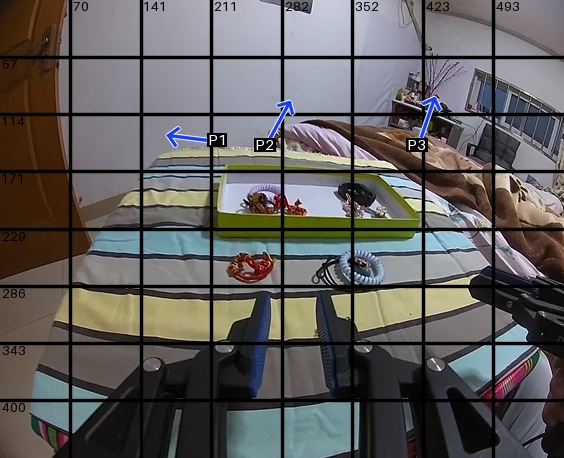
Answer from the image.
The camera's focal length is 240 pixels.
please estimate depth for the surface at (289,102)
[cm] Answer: Roughly 147.3 cm.
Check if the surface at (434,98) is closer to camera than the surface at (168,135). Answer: no
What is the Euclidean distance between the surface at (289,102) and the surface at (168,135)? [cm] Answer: That's roughly 80.9 cm.
